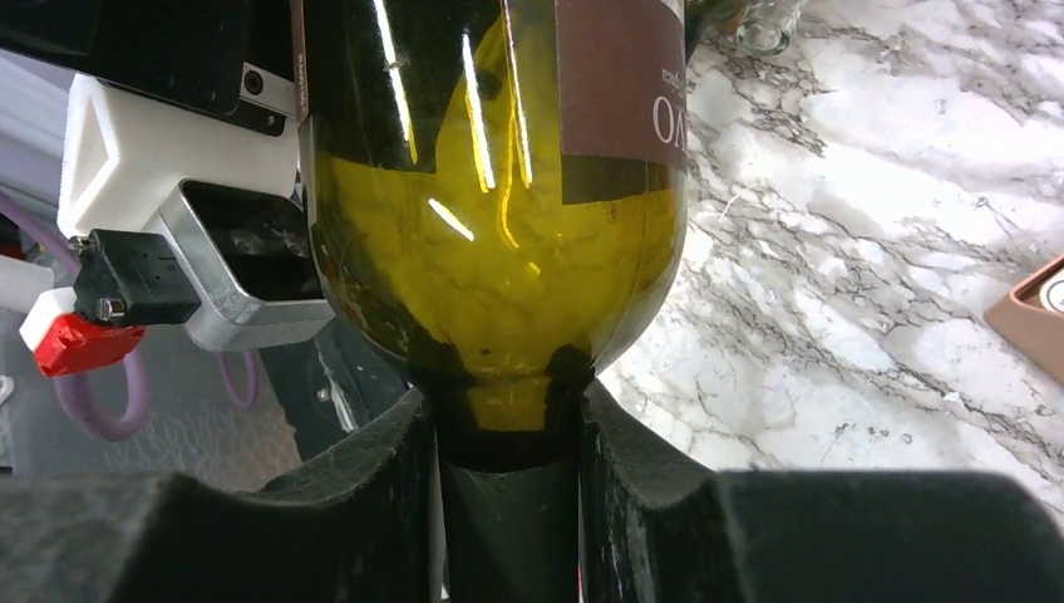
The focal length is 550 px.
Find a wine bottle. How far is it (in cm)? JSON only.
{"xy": [493, 160], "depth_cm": 9.0}
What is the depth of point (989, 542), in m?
0.032
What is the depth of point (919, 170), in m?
0.378
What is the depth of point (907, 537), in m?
0.032
